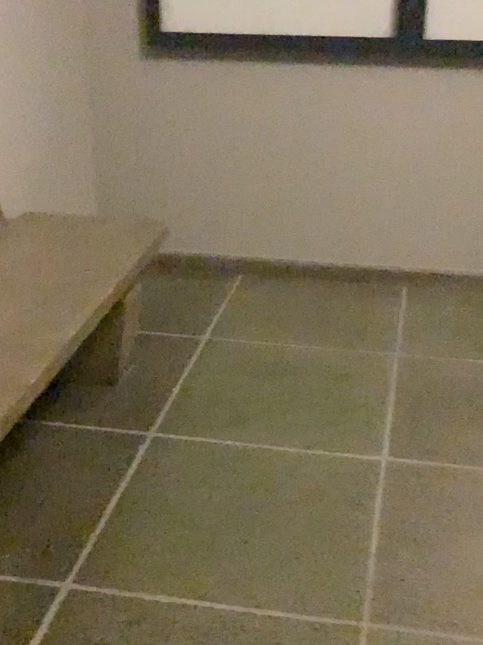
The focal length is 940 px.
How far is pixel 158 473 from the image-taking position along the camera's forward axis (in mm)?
2523

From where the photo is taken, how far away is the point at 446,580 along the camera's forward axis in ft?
6.93

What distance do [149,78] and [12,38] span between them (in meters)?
0.73

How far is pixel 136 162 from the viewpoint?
389 centimetres

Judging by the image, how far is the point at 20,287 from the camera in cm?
252

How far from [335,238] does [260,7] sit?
2.98 ft

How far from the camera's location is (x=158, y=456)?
2600mm

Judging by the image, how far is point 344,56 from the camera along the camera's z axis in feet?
11.7

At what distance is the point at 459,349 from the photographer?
3.25m

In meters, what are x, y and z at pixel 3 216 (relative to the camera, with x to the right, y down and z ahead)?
(-0.76, -0.33, 3.04)

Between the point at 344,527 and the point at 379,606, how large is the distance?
303 mm

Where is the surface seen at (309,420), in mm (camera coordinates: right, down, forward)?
(202, 292, 2794)

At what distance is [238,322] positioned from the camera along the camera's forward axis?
3460mm

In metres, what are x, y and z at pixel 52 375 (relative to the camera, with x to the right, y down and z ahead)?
(-0.47, 0.13, 2.34)

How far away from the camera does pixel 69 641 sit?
6.33 ft
